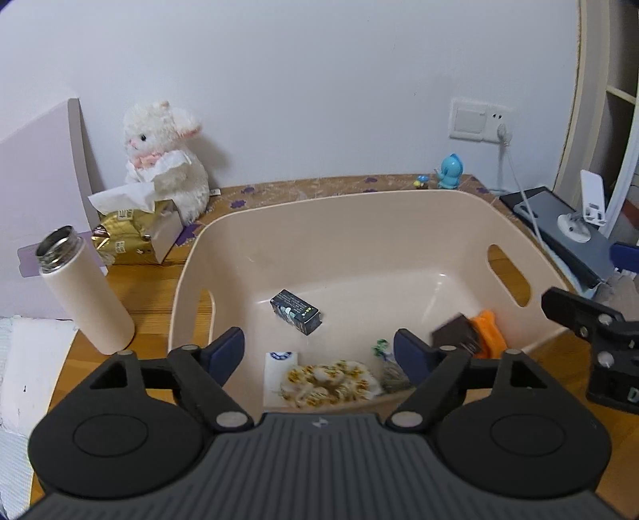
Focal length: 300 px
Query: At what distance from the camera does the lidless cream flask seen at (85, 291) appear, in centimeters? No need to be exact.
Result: Approx. 23 cm
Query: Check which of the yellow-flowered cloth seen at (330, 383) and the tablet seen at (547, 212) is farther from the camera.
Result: The tablet
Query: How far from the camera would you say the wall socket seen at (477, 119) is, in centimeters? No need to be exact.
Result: Approx. 53 cm
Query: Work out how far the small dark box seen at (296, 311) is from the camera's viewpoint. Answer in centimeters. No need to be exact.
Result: Approx. 31 cm
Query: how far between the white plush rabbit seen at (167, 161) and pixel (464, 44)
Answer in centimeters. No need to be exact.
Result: Approx. 60 cm
